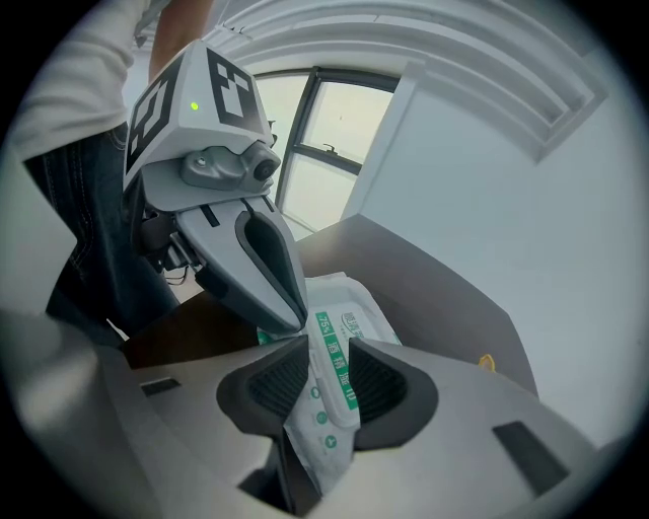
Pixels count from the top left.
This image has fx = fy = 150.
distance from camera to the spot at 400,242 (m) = 0.488
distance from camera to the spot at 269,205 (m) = 0.133
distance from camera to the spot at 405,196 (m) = 1.011
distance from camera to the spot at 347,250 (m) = 0.328
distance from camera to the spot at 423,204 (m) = 0.965
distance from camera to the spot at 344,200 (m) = 1.552
